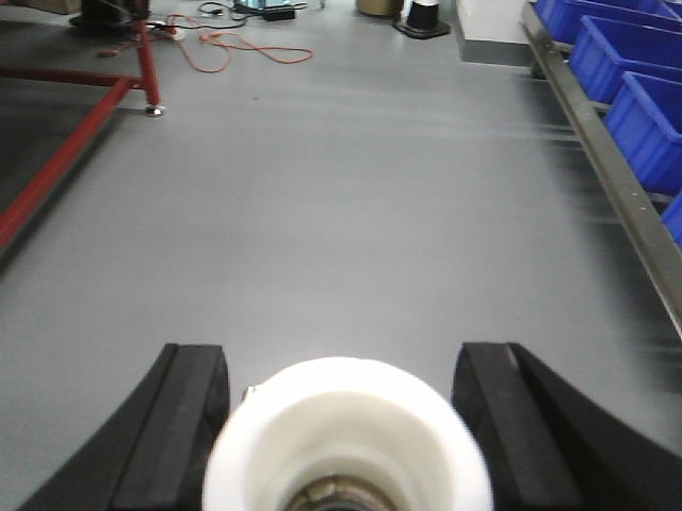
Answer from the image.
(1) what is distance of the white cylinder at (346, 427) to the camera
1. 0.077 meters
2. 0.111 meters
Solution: 2
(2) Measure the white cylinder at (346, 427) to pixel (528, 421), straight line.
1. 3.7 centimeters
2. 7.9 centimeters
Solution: 1
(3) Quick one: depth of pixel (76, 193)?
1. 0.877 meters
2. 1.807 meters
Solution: 2
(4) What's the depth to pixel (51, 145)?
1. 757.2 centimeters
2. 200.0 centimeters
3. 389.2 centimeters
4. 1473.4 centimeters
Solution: 2
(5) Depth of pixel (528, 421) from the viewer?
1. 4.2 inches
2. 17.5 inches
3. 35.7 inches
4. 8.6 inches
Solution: 1
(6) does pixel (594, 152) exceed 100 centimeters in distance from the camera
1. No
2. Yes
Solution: 2
